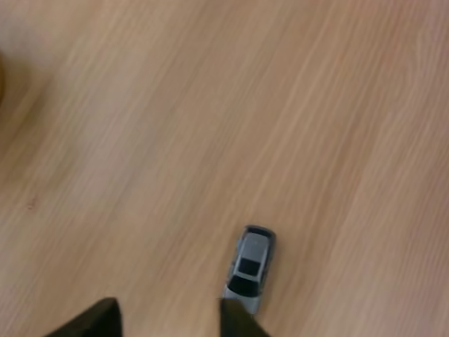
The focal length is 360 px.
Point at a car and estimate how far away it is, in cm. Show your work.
Position in the image: (256, 245)
Edges: (232, 264), (266, 273)
Size in pixels = sqrt((266 - 232)**2 + (273 - 264)**2) = 35 px
Actual size ~ 2.4 cm
Depth = focal length * actual size / size in pixels = 360 * 2.4 / 35 = 24.7 cm
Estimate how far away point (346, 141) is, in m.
0.279
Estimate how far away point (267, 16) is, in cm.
29.5
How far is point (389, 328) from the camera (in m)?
0.254
